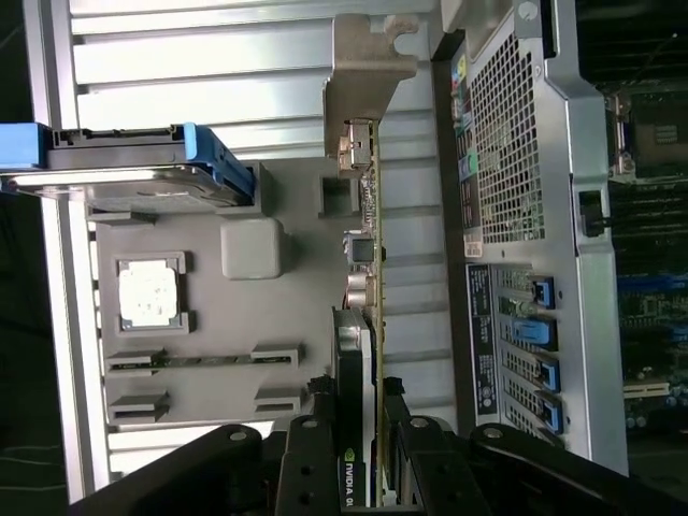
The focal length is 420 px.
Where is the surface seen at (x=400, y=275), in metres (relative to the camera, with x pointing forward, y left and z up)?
(0.348, -0.047, -0.010)

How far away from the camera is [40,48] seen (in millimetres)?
345

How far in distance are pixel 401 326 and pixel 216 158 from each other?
0.210 meters

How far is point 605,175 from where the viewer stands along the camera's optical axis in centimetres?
18.0

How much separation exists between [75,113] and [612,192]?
0.437m

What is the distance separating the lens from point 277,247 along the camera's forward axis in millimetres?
202

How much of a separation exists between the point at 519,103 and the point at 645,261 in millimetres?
201

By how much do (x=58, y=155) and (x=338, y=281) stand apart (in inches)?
8.23

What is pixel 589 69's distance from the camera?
326 millimetres

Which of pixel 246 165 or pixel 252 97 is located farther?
pixel 252 97

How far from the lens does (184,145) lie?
188 mm

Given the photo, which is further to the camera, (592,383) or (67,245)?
(67,245)

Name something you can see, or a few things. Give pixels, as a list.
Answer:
- gpu (376, 270)

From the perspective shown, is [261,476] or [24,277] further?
[24,277]

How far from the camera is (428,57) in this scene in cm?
34.0

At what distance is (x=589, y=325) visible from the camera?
0.593ft

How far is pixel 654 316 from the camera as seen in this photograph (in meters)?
0.334

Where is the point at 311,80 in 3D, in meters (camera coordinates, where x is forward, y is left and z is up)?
(0.344, 0.026, 0.149)
